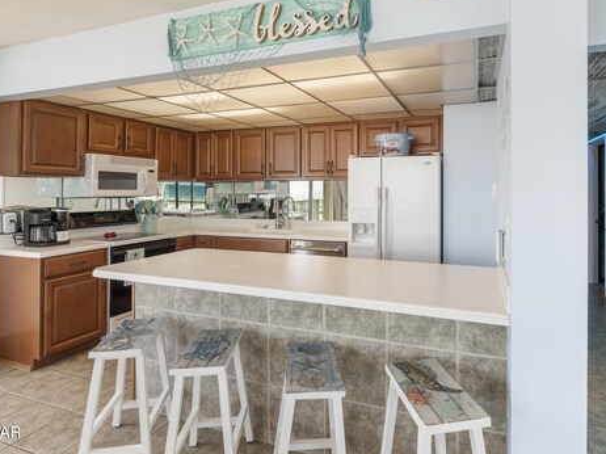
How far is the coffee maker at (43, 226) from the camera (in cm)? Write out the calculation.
Endpoints: (21, 226), (70, 226)
Physical size ≈ 38.0 cm
Apparent size = 70 - 21 = 49 px
Focal length ≈ 390 px
Depth = focal length * physical size / apparent size = 390 * 38.0 / 49 = 302.4 cm
